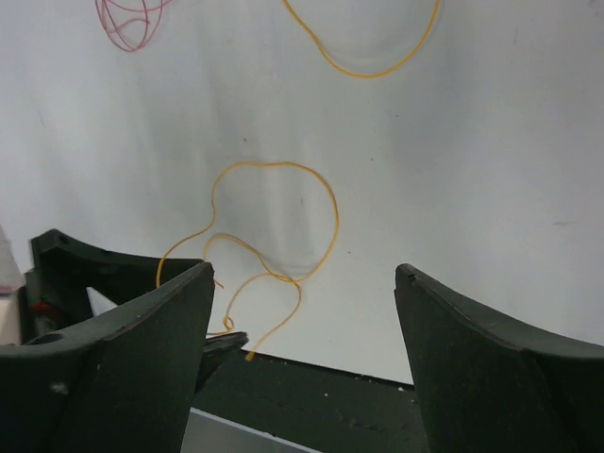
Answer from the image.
point (562, 175) depth from viewpoint - 24.2 cm.
point (489, 338) or point (440, 105) in front - Point (489, 338).
farther one between point (510, 57) and point (363, 192) - Point (363, 192).
depth of point (274, 426) - 46.9 cm.
point (372, 376) camera depth - 37.3 cm.
point (440, 105) to point (510, 57) dist - 5.0 cm.
